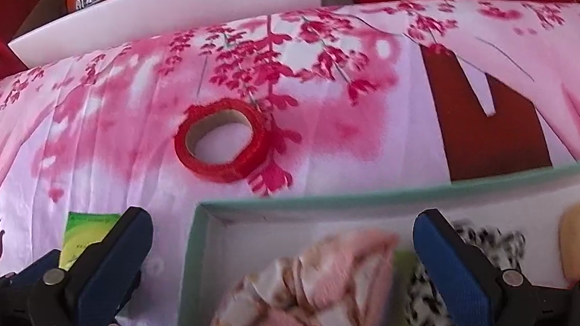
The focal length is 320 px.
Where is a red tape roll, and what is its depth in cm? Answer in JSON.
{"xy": [202, 120], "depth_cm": 19.7}
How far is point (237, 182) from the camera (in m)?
0.183
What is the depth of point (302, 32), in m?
0.242
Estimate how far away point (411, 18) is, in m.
0.231
